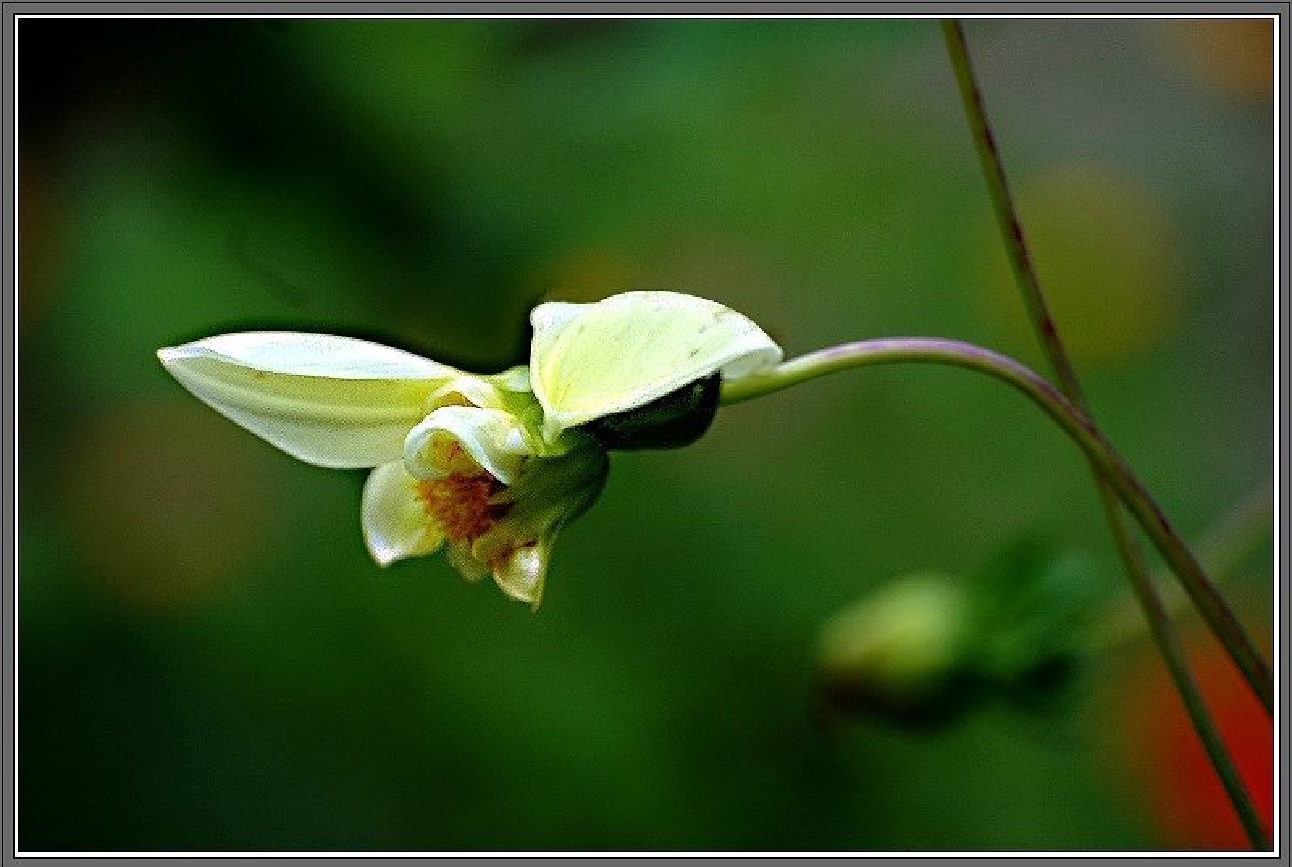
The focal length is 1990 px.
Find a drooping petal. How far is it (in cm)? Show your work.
Pixel: (312, 393)
Edges: (163, 364), (422, 412)
Size in pixels = √((422 - 163)² + (412 - 364)²) = 263 px
Real size ≈ 3.4 cm
Depth = focal length · real size / size in pixels = 1990 · 3.4 / 263 = 25.7 cm
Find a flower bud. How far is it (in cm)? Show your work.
Pixel: (960, 640)
Edges: (817, 682), (1099, 598)
Size in pixels = √((1099 - 817)² + (682 - 598)²) = 294 px
Real size ≈ 5.7 cm
Depth = focal length · real size / size in pixels = 1990 · 5.7 / 294 = 38.6 cm
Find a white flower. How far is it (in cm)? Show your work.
Pixel: (482, 423)
Edges: (196, 394), (777, 360)
Size in pixels = √((777 - 196)² + (394 - 360)²) = 582 px
Real size ≈ 7.7 cm
Depth = focal length · real size / size in pixels = 1990 · 7.7 / 582 = 26.3 cm
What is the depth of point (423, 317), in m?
0.428
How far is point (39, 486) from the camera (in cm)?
46.5
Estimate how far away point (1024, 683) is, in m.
0.388
